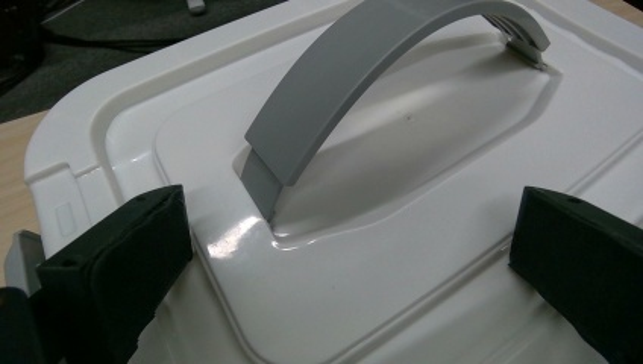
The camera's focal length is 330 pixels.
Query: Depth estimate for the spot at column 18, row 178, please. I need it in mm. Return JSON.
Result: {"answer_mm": 264}
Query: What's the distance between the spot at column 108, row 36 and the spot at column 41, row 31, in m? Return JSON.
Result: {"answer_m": 0.257}
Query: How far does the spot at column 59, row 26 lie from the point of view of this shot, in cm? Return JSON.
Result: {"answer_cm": 140.8}
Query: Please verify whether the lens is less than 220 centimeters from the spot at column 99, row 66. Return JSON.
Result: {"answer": true}
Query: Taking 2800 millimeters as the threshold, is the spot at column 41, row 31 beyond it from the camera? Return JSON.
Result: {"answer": false}
